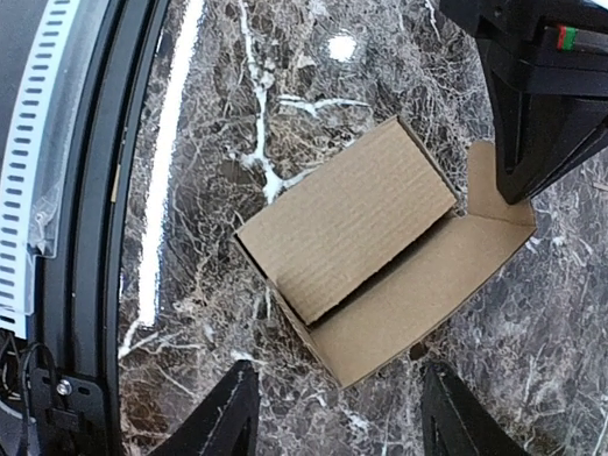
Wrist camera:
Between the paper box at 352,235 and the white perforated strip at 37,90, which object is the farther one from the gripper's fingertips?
white perforated strip
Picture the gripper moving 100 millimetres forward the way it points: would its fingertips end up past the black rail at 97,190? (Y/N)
N
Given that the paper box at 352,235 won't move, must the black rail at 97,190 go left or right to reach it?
right
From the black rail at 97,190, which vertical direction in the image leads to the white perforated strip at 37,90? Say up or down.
up
